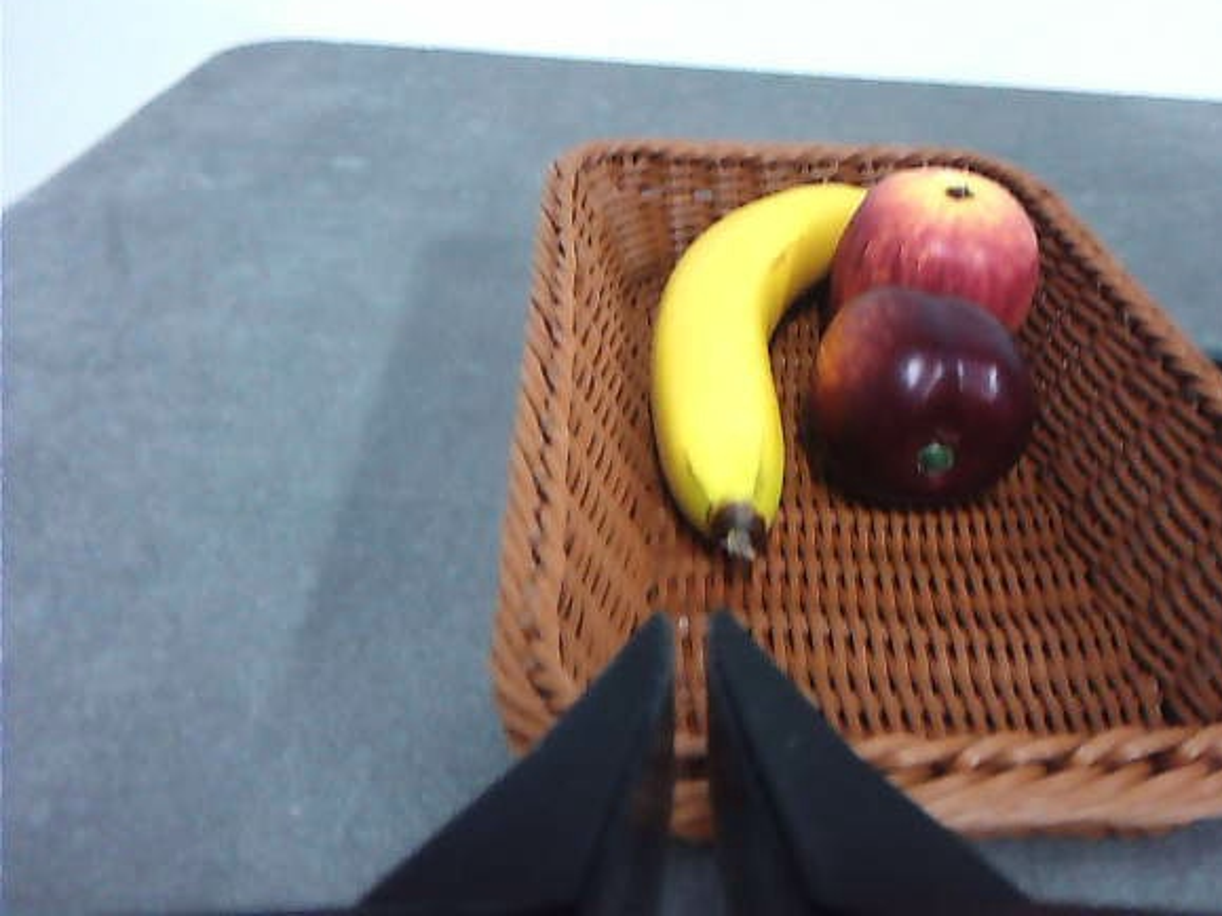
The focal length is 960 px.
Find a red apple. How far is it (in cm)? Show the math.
Position in the image: (931, 229)
Edge pixels: (842, 236), (1038, 252)
Size in pixels = √((1038 - 842)² + (252 - 236)²) = 197 px
True size ≈ 6.4 cm
Distance = focal length · true size / size in pixels = 960 · 6.4 / 197 = 31.2 cm
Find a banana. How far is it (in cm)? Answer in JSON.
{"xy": [748, 266], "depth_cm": 32.3}
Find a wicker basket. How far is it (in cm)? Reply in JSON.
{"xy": [1104, 646], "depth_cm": 25.5}
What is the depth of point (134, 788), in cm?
21.1
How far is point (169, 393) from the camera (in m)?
0.327
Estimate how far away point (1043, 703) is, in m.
0.239
